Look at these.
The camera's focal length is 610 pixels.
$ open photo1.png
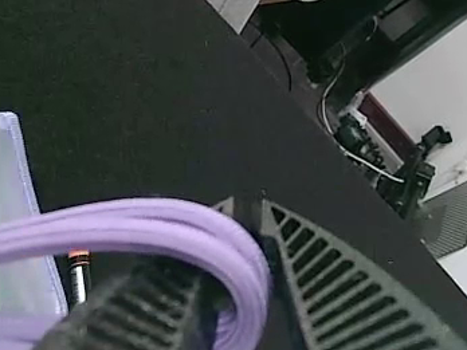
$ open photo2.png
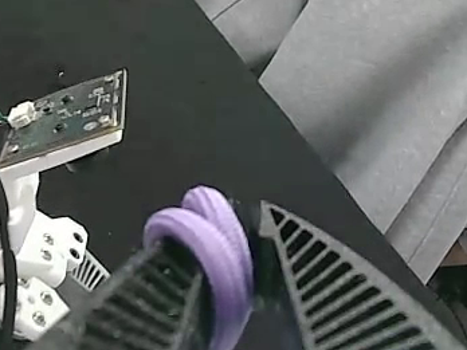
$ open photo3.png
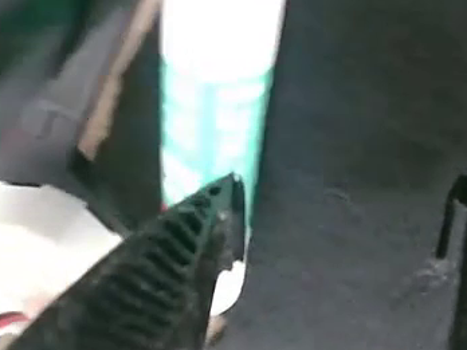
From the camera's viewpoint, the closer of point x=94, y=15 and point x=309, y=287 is point x=94, y=15.
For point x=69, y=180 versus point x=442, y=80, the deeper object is point x=69, y=180.
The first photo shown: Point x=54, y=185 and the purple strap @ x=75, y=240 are 0.248 metres apart.
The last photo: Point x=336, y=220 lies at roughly 0.150 metres from the camera.
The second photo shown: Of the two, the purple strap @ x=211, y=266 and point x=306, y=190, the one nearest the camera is the purple strap @ x=211, y=266.
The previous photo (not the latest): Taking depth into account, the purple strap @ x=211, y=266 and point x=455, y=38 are 0.624 metres apart.
